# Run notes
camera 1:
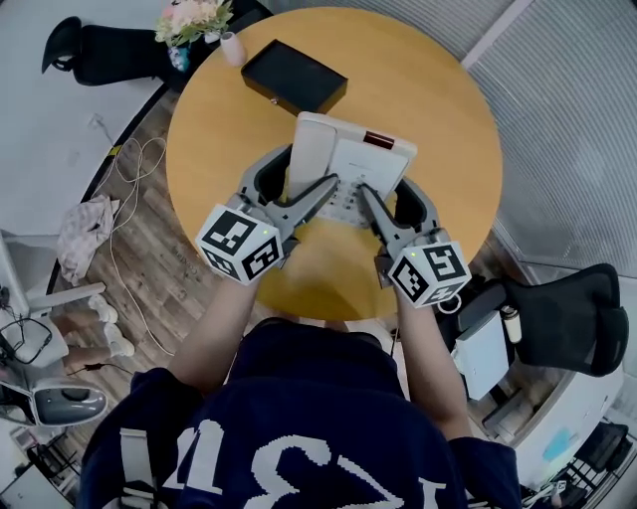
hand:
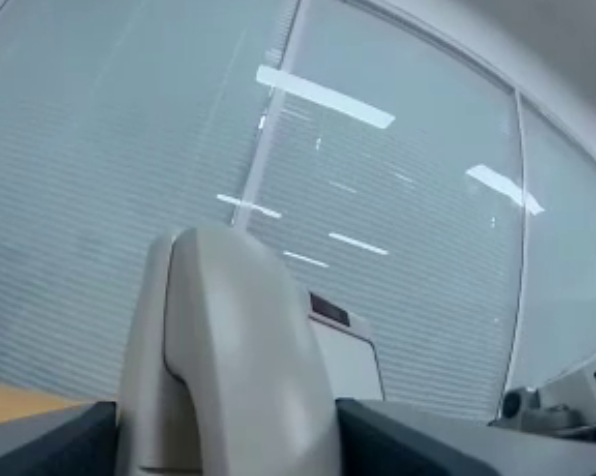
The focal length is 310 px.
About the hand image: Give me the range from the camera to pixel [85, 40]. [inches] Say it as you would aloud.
Thirty-one inches.
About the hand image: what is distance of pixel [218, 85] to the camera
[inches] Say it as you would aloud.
Thirty-six inches.
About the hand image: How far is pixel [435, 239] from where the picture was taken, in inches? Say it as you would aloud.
Forty-two inches.
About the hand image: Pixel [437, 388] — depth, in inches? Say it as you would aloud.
Thirty-seven inches.
